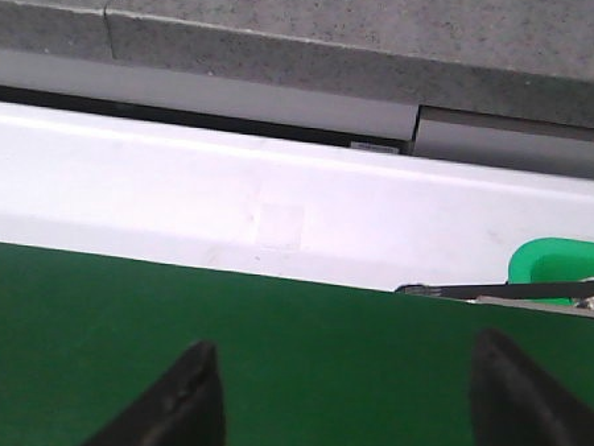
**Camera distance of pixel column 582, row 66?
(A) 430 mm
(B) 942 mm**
A

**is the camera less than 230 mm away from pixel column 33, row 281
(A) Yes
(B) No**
B

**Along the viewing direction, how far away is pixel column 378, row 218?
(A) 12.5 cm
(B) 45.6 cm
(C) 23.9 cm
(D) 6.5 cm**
B

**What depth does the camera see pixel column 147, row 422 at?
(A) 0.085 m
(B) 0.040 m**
A

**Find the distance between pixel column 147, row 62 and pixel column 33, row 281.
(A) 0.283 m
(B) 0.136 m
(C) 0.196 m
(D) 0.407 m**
C

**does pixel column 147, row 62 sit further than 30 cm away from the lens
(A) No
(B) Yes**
B

